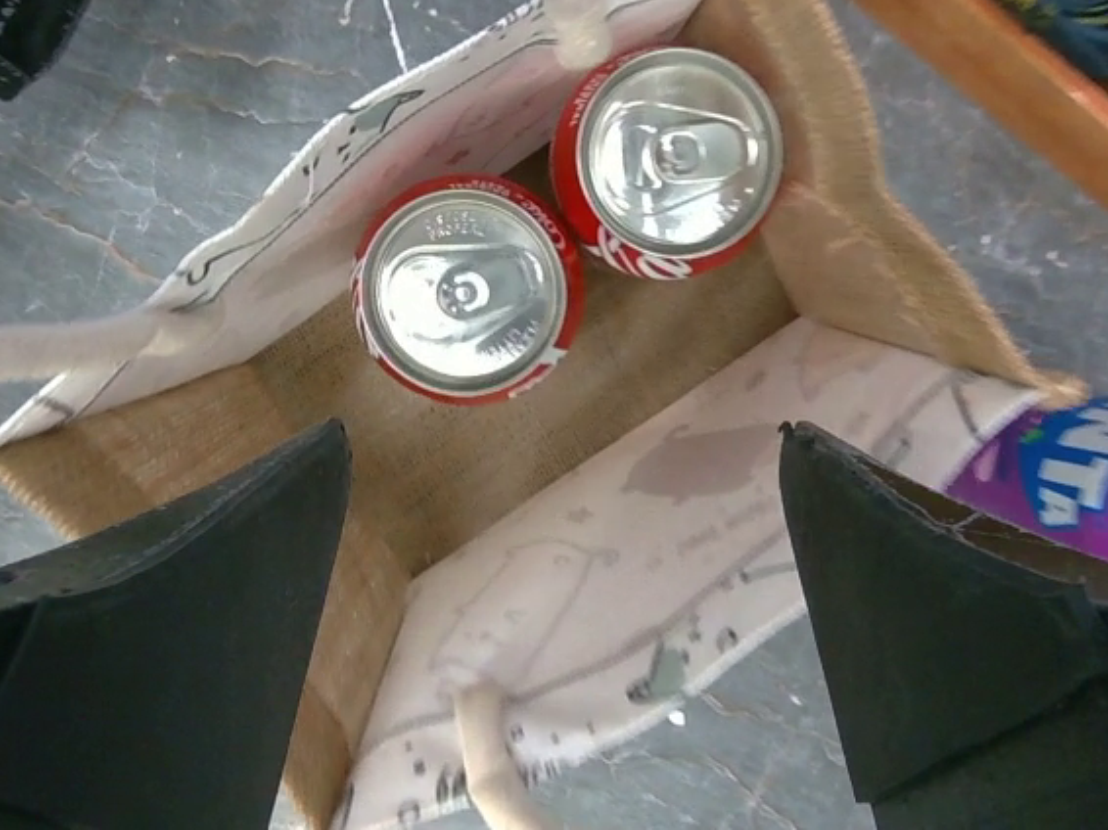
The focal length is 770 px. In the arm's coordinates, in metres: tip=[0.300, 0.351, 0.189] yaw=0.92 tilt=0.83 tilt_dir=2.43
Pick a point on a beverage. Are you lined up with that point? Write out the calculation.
Beverage: pixel (664, 153)
Where the gripper would land if lowered vertically: (538, 377)
Error right in the picture ≈ 0.030 m
Error up in the picture ≈ 0.068 m
Picture right, in the arm's axes = (cos(yaw), sin(yaw)) = (cos(0.92), sin(0.92)) = (0.606, 0.796)
Picture up, in the arm's axes = (-sin(yaw), cos(yaw)) = (-0.796, 0.606)
Move = error right × picture right + error up × picture up = 0.030 × (0.606, 0.796) + 0.068 × (-0.796, 0.606) = (-0.036, 0.065) m
Target = tip + move = (0.300, 0.351) + (-0.036, 0.065) = (0.264, 0.416) m
Distance to move = √((-0.036)² + 0.065²) = 0.074 m
Lined up (within 0.02 m)? 0.074 ≥ 0.02, so no
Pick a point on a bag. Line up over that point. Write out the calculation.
Bag: pixel (478, 114)
Where the gripper would land if lowered vertically: (538, 377)
Error right in the picture ≈ -0.019 m
Error up in the picture ≈ 0.081 m
Picture right, in the arm's axes = (cos(yaw), sin(yaw)) = (cos(0.92), sin(0.92)) = (0.606, 0.796)
Picture up, in the arm's axes = (-sin(yaw), cos(yaw)) = (-0.796, 0.606)
Move = error right × picture right + error up × picture up = -0.019 × (0.606, 0.796) + 0.081 × (-0.796, 0.606) = (-0.076, 0.034) m
Target = tip + move = (0.300, 0.351) + (-0.076, 0.034) = (0.224, 0.385) m
Distance to move = √((-0.076)² + 0.034²) = 0.083 m
Lined up before the move (within 0.02 m)? 0.083 ≥ 0.02, so no
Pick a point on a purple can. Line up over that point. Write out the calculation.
Purple can: pixel (1095, 476)
Where the gripper would land if lowered vertically: (538, 377)
Error right in the picture ≈ 0.172 m
Error up in the picture ≈ -0.025 m
Picture right, in the arm's axes = (cos(yaw), sin(yaw)) = (cos(0.92), sin(0.92)) = (0.606, 0.796)
Picture up, in the arm's axes = (-sin(yaw), cos(yaw)) = (-0.796, 0.606)
Move = error right × picture right + error up × picture up = 0.172 × (0.606, 0.796) + (-0.025) × (-0.796, 0.606) = (0.124, 0.122) m
Target = tip + move = (0.300, 0.351) + (0.124, 0.122) = (0.424, 0.473) m
Distance to move = √(0.124² + 0.122²) = 0.174 m
Lined up before the move (within 0.02 m)? 0.174 ≥ 0.02, so no
